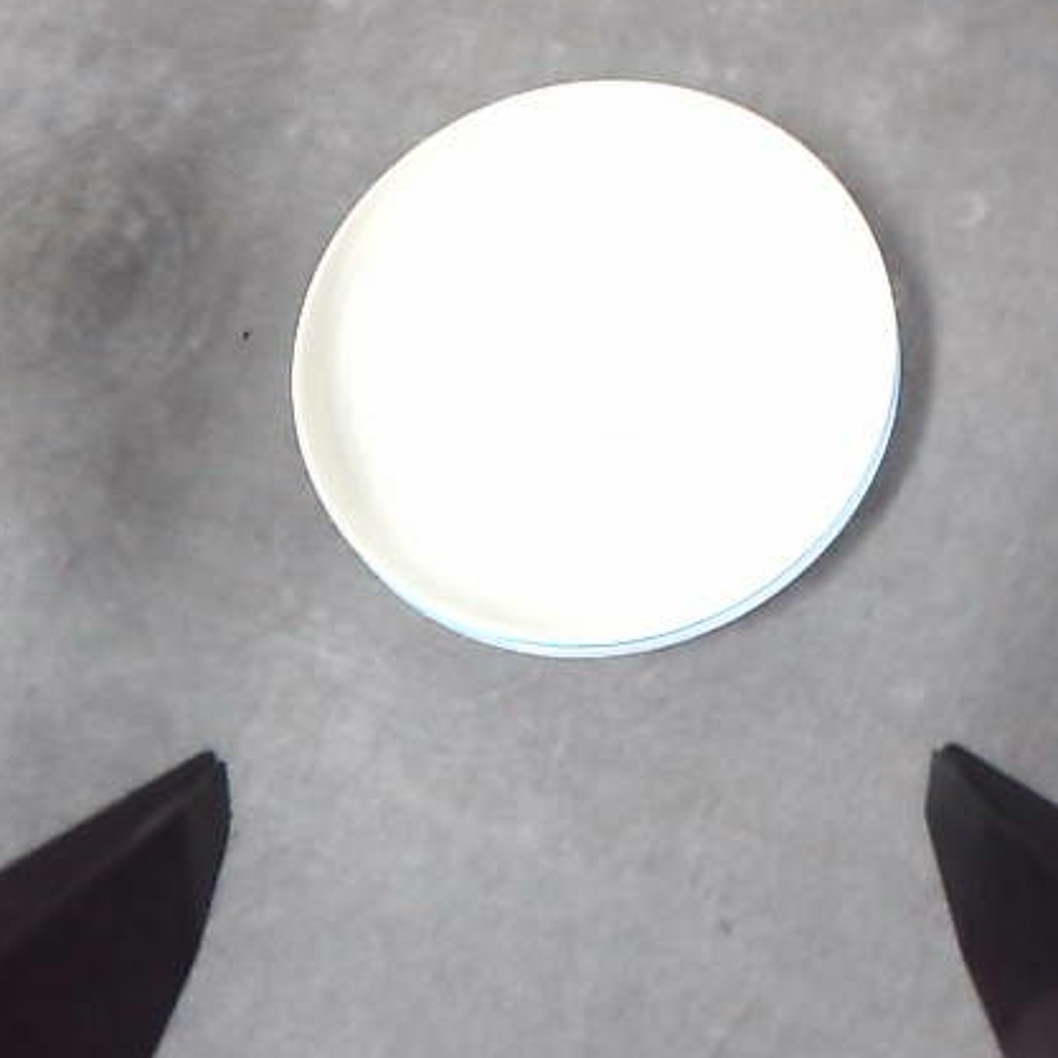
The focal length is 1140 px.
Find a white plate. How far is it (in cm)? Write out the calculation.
Pixel: (594, 351)
Edges: (385, 581), (810, 155)
Size in pixels = sqrt((810 - 385)^2 + (581 - 155)^2) = 602 px
Real size: about 20.7 cm
Depth = focal length * real size / size in pixels = 1140 * 20.7 / 602 = 39.2 cm
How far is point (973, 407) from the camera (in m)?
0.383
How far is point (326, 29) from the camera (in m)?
0.501
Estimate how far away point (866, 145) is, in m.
0.428
